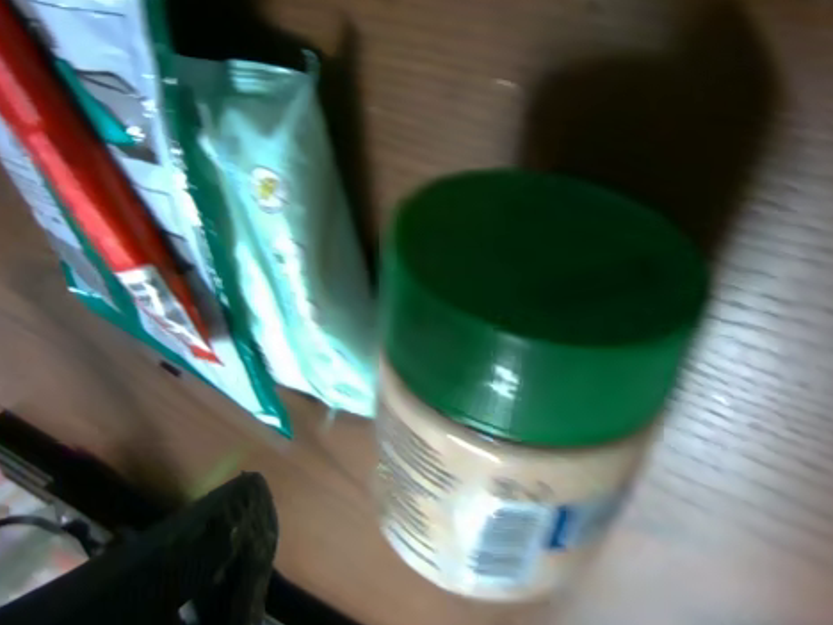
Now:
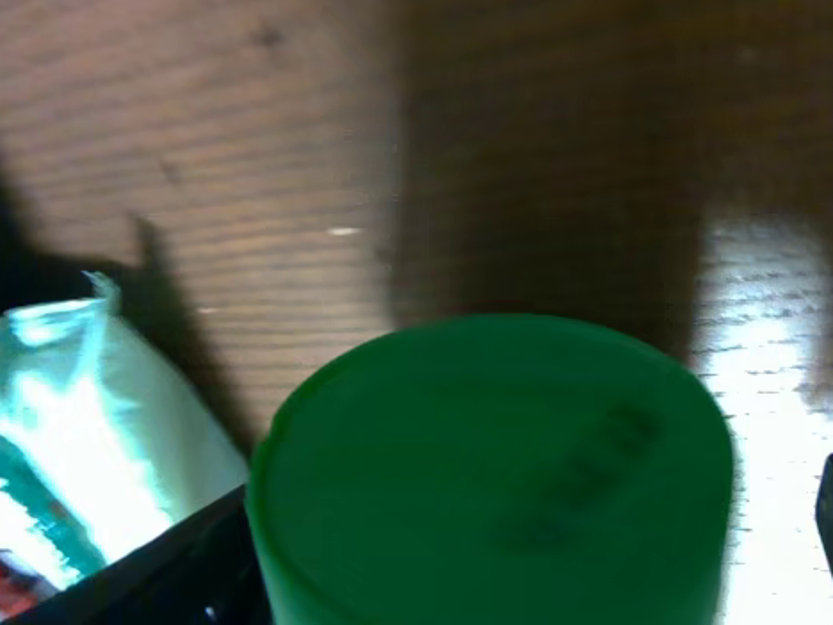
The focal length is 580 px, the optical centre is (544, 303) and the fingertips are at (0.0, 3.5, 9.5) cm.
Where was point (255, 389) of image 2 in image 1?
[388, 185]
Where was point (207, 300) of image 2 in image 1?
[379, 102]
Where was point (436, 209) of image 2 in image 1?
[582, 91]
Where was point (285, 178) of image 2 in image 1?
[478, 28]
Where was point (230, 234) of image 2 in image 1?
[416, 56]
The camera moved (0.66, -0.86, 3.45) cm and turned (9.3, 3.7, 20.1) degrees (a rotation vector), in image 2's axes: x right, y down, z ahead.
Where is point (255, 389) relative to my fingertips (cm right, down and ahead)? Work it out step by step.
In image 1: (388, 185)
Lens distortion: small
Without the rotation = (388, 185) rotated by (-9.3, -3.7, -20.1) degrees = (335, 345)
Shift in x = 335 - 255 = 80 px
Pixels from centre = 335 - 544 = -209 px
Depth = (focal length × move right - pixels from centre × move ahead) / shift = (580 × 0.66 - (-209) × 3.45) / 80 = (382.8 - (-721.05)) / 80 = 1103.85 / 80 = 13.8 cm
Right of the camera = (x - centre x) × depth / focal length = (255 - 544) × 13.8 / 580 = -6.9 cm
Down from the camera = (y - centre y) × depth / focal length = (389 - 303) × 13.8 / 580 = 2.0 cm
From the fingertips = (right, down, depth) - fingertips = (-6.9, 2.0, 13.8) - (0.0, 3.5, 9.5) = (-6.9, -1.5, 4.3) cm
Would the fingertips close on that exact spot? no
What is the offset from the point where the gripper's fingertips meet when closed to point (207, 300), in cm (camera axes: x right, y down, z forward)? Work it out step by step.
In image 1: (379, 102)
Lens distortion: small
Without the rotation = (379, 102) rotated by (-9.3, -3.7, -20.1) degrees = (302, 271)
Shift in x = 302 - 207 = 95 px
Pixels from centre = 302 - 544 = -242 px
Depth = (focal length × move right - pixels from centre × move ahead) / shift = (580 × 0.66 - (-242) × 3.45) / 95 = (382.8 - (-834.9)) / 95 = 1217.7 / 95 = 12.8 cm
Right of the camera = (x - centre x) × depth / focal length = (207 - 544) × 12.8 / 580 = -7.4 cm
Down from the camera = (y - centre y) × depth / focal length = (300 - 303) × 12.8 / 580 = -0.1 cm
From the fingertips = (right, down, depth) - fingertips = (-7.4, -0.1, 12.8) - (0.0, 3.5, 9.5) = (-7.4, -3.6, 3.3) cm
Would the fingertips close on that exact spot? no
